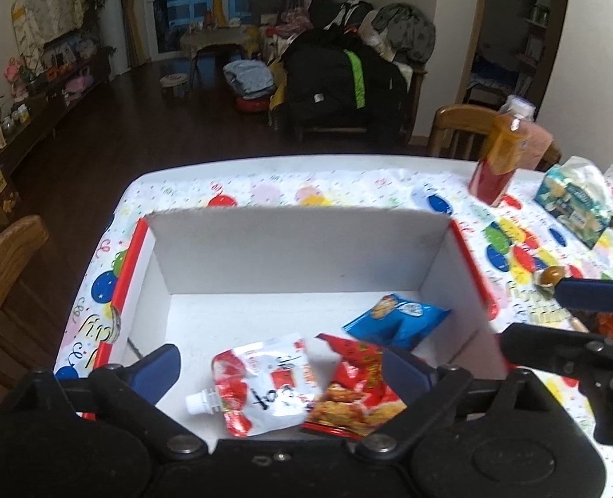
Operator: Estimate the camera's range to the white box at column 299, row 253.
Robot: About 0.300 m.
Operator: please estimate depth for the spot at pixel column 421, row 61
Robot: About 1.720 m.
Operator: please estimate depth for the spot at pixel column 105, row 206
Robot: About 1.508 m.
